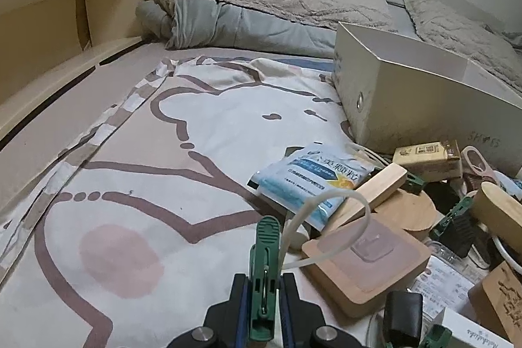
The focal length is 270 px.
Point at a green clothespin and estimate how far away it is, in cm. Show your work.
Pixel: (265, 251)
Endpoints: (250, 278), (278, 279)
Size in pixels = √((278 - 250)² + (279 - 278)²) = 28 px
True size ≈ 1.2 cm
Distance = focal length × true size / size in pixels = 270 × 1.2 / 28 = 11.6 cm
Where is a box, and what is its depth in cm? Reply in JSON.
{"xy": [406, 91], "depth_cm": 23.2}
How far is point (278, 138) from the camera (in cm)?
29.3
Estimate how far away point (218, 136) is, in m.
0.28
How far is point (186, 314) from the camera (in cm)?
14.2
